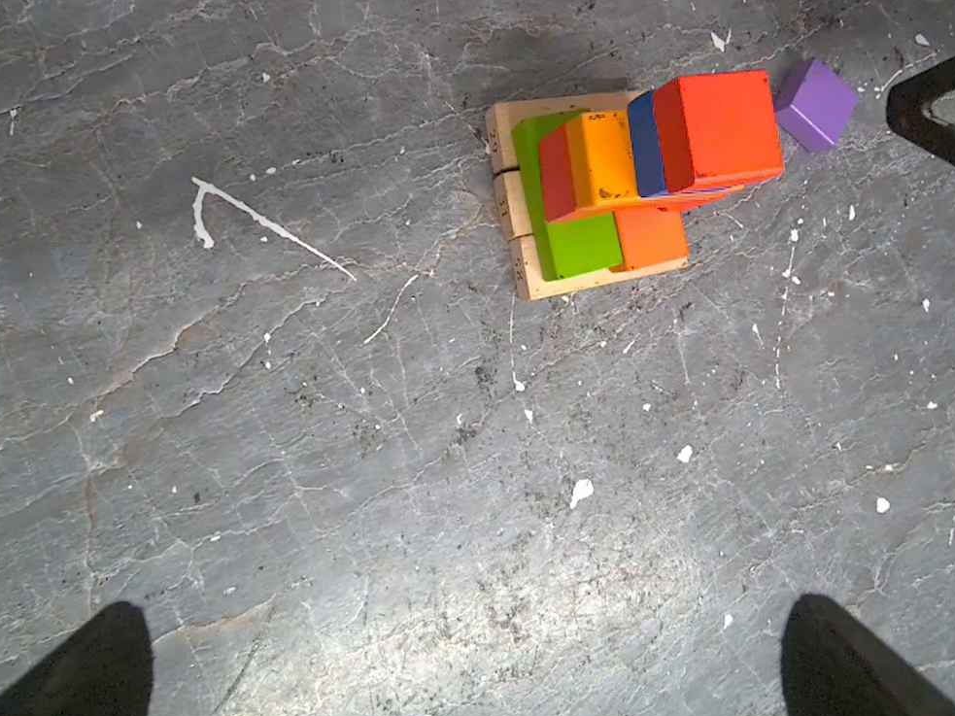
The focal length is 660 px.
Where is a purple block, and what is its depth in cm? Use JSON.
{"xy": [816, 101], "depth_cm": 30.7}
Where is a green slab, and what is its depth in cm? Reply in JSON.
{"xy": [577, 251], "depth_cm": 25.4}
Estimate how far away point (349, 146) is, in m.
0.263
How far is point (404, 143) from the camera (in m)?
0.269
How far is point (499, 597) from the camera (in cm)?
26.6
